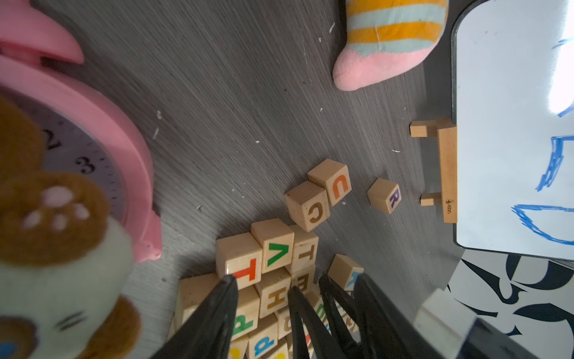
**Question:** In gripper coordinates, how is the pink alarm clock offset from the fingertips?
a: right: 7.6 cm; down: 5.6 cm; forward: 1.9 cm b: right: 7.6 cm; up: 5.6 cm; forward: 1.9 cm c: left: 7.6 cm; down: 5.6 cm; forward: 1.9 cm d: left: 7.6 cm; up: 5.6 cm; forward: 1.9 cm
**Answer:** d

**Question:** Seen from my wrist camera, is the wooden easel above or below my line, and how far?
a: down: 2.0 cm b: up: 2.0 cm
**Answer:** b

**Question:** Find the distance between the block at (329, 175) and the camera.
a: 18.6 cm b: 32.6 cm
**Answer:** a

**Question:** Alignment to the block at (329, 175), two components please: lateral and vertical.
a: right: 3.6 cm; up: 0.3 cm b: left: 3.6 cm; up: 0.3 cm
**Answer:** a

**Question:** Give me the depth of the wooden easel.
a: 12.0 cm b: 25.7 cm
**Answer:** b

